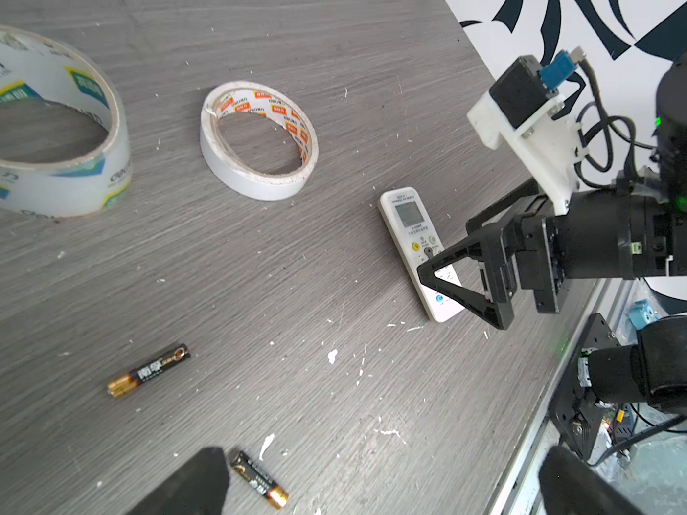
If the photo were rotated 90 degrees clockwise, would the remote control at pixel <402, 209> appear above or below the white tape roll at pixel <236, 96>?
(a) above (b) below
(b)
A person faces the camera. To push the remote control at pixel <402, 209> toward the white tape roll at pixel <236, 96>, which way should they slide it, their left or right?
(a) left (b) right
(b)
